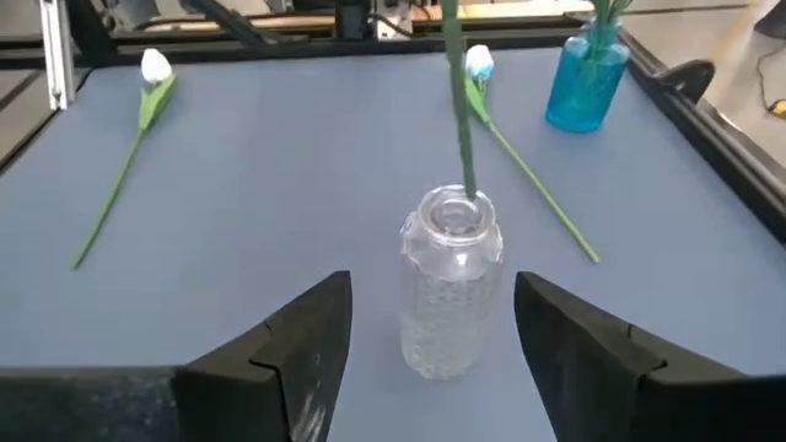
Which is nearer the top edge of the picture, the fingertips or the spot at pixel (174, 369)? the fingertips
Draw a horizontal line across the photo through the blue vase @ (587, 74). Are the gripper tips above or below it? below
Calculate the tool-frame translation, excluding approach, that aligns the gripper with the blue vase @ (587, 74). right: 17.8 cm; up: 5.6 cm
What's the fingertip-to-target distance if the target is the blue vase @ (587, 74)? 37.8 cm
